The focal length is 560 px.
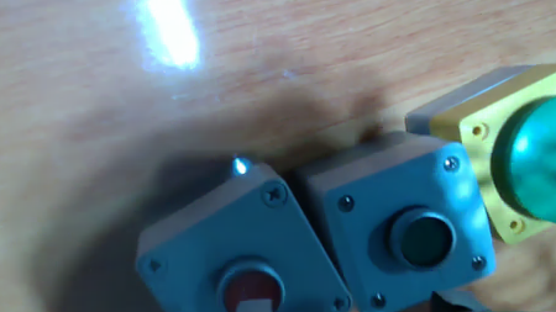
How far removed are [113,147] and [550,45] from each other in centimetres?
26.2

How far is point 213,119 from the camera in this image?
31.2 cm

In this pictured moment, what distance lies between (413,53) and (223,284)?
0.593 feet

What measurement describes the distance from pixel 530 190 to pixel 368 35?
12.3 centimetres

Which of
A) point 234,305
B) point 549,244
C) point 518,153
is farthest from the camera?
point 549,244

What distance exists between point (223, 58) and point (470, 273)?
6.64 inches

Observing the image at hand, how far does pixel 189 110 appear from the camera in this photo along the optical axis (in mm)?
309

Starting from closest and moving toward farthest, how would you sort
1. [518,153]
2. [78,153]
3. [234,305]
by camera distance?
[234,305], [518,153], [78,153]

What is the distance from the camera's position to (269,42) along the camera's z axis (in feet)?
1.02

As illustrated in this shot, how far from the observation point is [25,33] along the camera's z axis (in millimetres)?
288

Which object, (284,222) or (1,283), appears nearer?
(284,222)

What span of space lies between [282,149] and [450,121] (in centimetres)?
9.3

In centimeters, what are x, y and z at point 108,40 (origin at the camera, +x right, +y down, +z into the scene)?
(-9.0, -6.1, 29.6)

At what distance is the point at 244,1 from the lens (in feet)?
1.01

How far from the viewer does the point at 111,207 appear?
30.8 centimetres

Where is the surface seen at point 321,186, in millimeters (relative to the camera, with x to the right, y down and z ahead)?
(21, 15, 263)

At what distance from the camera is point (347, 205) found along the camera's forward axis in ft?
0.85

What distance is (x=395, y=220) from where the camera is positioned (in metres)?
0.26

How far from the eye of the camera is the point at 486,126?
27.2 centimetres

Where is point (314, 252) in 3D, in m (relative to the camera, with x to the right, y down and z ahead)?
(0.016, 0.042, 0.245)

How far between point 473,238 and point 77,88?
8.47 inches

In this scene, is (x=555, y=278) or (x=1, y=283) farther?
(x=555, y=278)

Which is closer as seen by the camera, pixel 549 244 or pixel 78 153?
pixel 78 153
